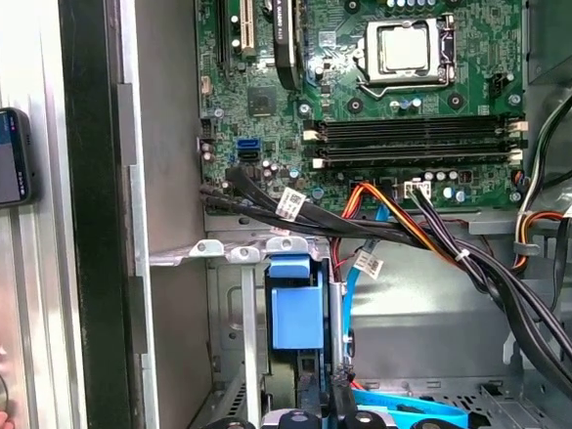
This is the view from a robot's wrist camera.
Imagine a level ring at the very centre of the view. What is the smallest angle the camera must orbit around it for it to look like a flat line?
84°
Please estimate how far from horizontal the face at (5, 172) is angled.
1°
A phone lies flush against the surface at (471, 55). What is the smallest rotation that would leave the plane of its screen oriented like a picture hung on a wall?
89°
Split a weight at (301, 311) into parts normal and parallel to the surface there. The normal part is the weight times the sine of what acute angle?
85°
